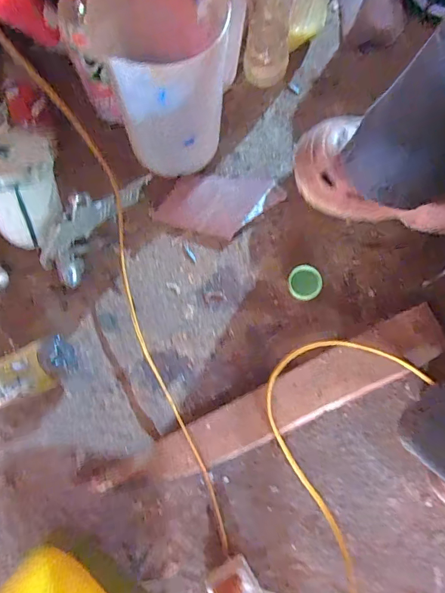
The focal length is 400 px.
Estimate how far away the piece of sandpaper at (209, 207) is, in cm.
54.3
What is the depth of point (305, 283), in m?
0.53
